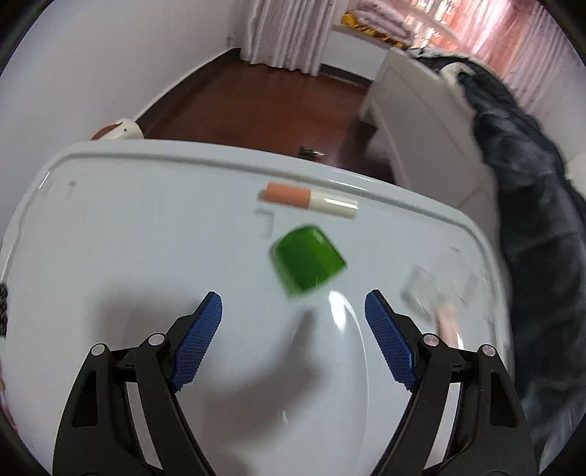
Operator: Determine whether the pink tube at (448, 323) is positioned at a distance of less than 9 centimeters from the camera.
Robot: Nope.
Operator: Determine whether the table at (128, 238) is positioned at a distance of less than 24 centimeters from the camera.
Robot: Yep.
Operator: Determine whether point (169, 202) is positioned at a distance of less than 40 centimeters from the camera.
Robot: Yep.
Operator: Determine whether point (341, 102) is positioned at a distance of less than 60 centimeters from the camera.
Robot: Nope.
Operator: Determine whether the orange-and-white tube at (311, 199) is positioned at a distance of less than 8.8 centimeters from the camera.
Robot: Nope.
